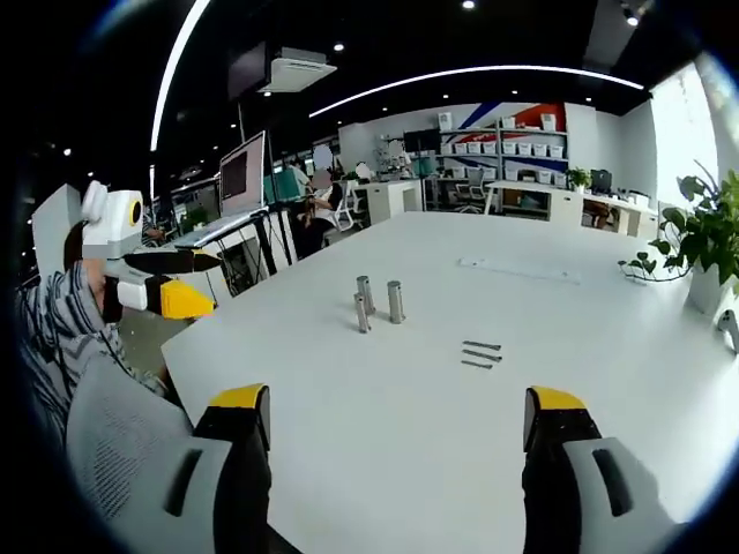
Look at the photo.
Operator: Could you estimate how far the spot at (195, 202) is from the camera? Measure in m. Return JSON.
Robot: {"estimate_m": 3.51}
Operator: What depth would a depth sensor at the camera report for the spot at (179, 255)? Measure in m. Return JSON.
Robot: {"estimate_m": 0.22}
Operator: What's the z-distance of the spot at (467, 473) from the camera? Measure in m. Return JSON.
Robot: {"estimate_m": 0.16}
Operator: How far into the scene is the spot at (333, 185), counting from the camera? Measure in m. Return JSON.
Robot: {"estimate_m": 2.58}
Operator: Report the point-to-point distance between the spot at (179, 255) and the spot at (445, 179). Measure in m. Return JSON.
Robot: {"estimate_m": 5.42}
